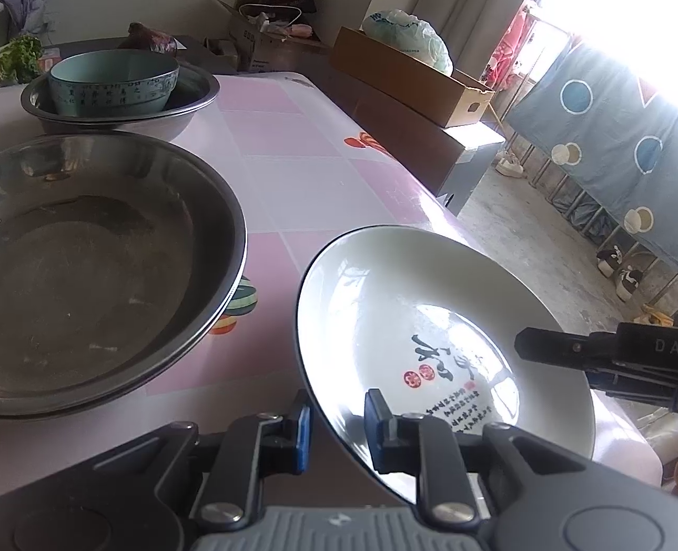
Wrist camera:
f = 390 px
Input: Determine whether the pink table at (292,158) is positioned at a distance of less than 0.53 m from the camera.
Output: Yes.
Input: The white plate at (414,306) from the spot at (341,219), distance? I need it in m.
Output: 0.096 m.
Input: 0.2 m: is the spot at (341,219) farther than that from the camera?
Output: Yes.
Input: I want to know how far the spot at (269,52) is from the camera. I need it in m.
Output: 1.385 m.
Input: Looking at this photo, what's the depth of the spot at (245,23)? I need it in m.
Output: 1.378 m.
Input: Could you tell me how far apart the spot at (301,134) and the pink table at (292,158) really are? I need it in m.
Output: 0.057 m.
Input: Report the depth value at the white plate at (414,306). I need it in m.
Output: 0.221 m.
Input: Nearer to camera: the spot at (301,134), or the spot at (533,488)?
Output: The spot at (533,488).
